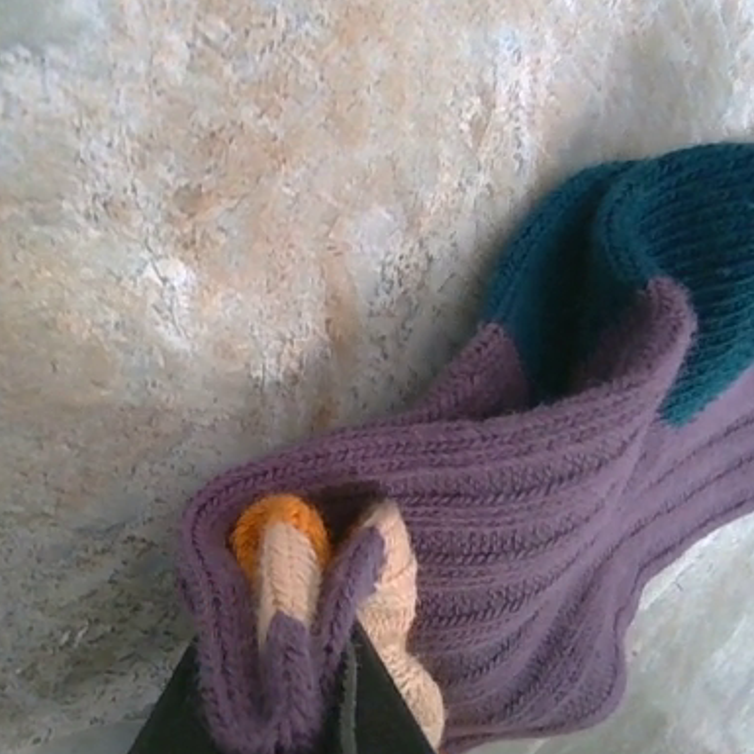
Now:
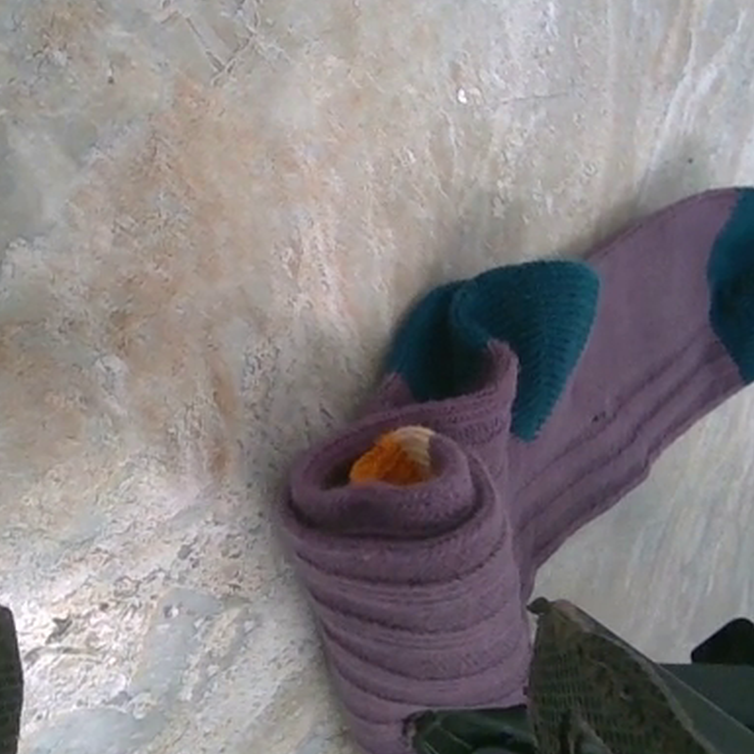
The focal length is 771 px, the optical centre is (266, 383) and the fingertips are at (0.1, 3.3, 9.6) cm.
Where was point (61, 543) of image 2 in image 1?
[76, 531]
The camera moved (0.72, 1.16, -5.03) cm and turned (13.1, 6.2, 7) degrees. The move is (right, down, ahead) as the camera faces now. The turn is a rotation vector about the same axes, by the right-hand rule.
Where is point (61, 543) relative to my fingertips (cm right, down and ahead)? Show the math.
In image 1: (76, 531)
Lens distortion: small
Corrected for the turn = (76, 531) rotated by (-13.1, -6.2, -7) degrees = (-1, 765)
Parallax in y = 765 - 543 = 222 px
Pixels from centre = 765 - 383 = 382 px
Depth = (focal length * move down - pixels from centre * move ahead) / parallax = (771 * 1.16 - 382 * (-5.03)) / 222 = (894.36 - (-1921.46)) / 222 = 2815.82 / 222 = 12.7 cm
Right of the camera = (x - centre x) * depth / focal length = (61 - 266) * 12.7 / 771 = -3.4 cm
Down from the camera = (y - centre y) * depth / focal length = (543 - 383) * 12.7 / 771 = 2.6 cm
Offset = (right, down, depth) - fingertips = (-3.4, 2.6, 12.7) - (0.1, 3.3, 9.6) = (-3.5, -0.7, 3.1) cm
Between the fingers? no
